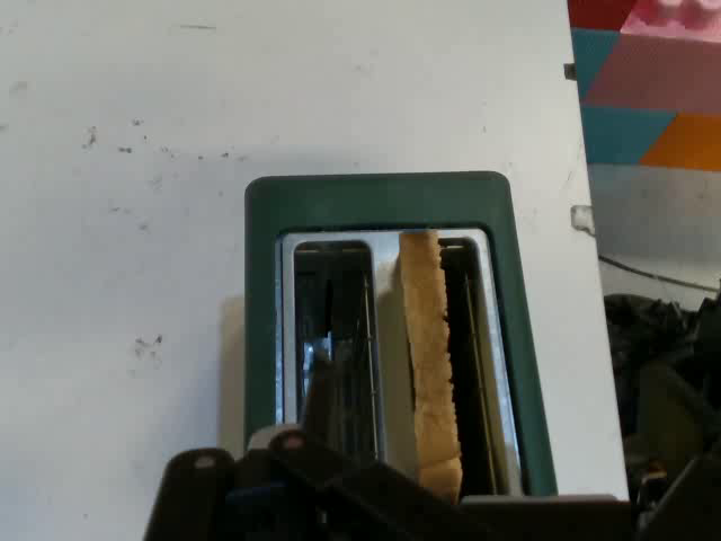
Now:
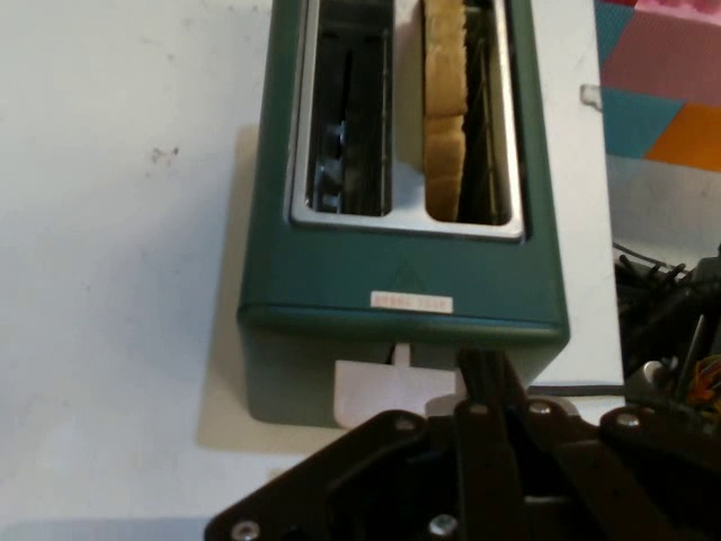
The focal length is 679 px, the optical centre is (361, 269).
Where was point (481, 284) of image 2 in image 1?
out of view
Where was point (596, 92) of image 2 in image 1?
[588, 215]
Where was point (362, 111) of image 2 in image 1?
[348, 322]
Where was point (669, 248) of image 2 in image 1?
[668, 259]
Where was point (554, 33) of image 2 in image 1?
[540, 146]
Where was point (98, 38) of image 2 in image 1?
[65, 212]
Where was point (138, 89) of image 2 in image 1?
[113, 269]
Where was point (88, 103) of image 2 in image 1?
[62, 292]
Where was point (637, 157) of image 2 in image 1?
[630, 163]
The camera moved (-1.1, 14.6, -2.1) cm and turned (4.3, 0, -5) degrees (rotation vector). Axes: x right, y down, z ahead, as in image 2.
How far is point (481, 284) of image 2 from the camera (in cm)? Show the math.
Match in image 1: out of view, so can't triangulate
Depth by eye ≈ 25.7 cm
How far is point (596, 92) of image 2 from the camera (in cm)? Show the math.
Match in image 1: (588, 215)
Lens distortion: small
Corrected for the turn = (588, 215) rotated by (-4.3, 0, 5) degrees = (589, 286)
Shift in y = 286 - 92 = 194 px
Pixels from centre = 286 - 269 = 17 px
Depth = (focal length × move down - pixels from centre × move ahead) / shift = (679 × 14.6 - 17 × (-2.1)) / 194 = (9913.4 - (-35.7)) / 194 = 9949.1 / 194 = 51.3 cm
